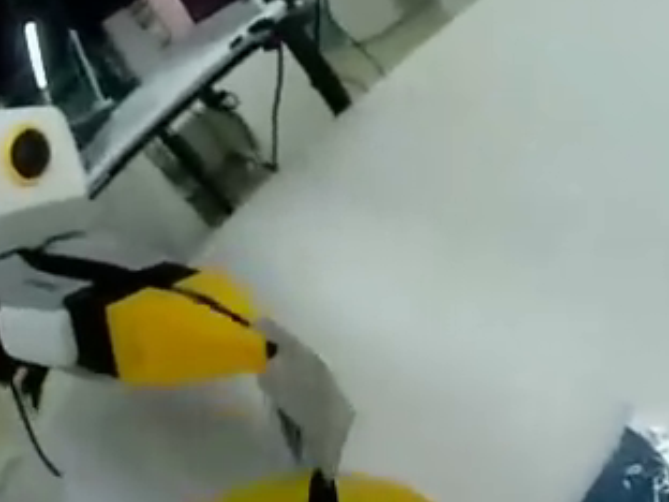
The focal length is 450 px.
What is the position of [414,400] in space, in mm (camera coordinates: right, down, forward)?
(34, 63, 183)

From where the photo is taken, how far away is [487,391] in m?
0.167

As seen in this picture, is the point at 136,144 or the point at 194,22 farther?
the point at 194,22

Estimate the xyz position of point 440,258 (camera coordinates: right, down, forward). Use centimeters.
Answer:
(5.6, 0.4, 23.6)

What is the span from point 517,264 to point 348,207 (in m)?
0.147

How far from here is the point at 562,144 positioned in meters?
0.245

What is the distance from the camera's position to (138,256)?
18.6 centimetres

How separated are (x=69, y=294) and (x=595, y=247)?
0.215 meters

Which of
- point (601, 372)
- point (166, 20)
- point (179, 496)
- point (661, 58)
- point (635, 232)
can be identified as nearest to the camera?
point (601, 372)

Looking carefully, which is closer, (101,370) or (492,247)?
(101,370)

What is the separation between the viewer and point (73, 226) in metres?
0.196

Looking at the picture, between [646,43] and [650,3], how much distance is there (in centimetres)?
10.3

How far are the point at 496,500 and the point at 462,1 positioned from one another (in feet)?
9.287

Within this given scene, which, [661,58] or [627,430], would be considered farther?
[661,58]

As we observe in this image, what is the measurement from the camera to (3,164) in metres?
0.152

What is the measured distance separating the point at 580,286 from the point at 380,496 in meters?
0.134

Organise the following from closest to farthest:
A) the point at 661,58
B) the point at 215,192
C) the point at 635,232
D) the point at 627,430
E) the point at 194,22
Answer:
1. the point at 627,430
2. the point at 635,232
3. the point at 661,58
4. the point at 194,22
5. the point at 215,192

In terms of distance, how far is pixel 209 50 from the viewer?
39.1cm

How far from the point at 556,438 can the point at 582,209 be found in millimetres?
119

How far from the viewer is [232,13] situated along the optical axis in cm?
40.9

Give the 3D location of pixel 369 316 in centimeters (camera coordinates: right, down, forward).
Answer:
(1.8, 3.4, 23.4)

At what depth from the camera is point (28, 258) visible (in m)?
0.170

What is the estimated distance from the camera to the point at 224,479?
20.3 cm
